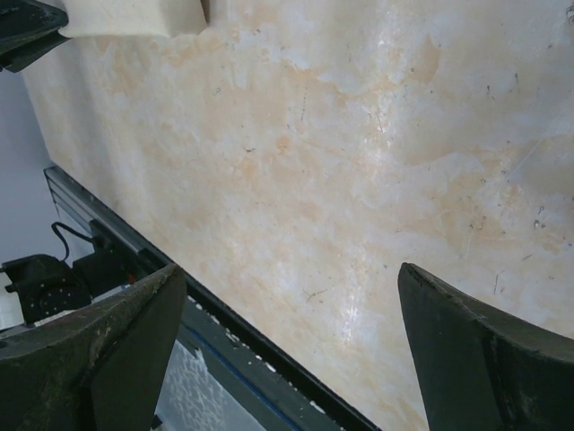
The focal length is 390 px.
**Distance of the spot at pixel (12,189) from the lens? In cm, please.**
Around 74.5 cm.

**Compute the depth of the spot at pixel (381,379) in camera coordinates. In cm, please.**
It's about 28.5 cm away.

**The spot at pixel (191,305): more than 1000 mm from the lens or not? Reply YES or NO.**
NO.

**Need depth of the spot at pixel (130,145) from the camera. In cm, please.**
It's about 44.3 cm away.

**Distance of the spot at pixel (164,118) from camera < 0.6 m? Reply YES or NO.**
YES.

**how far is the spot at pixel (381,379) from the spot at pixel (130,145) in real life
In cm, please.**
Close to 35.6 cm.

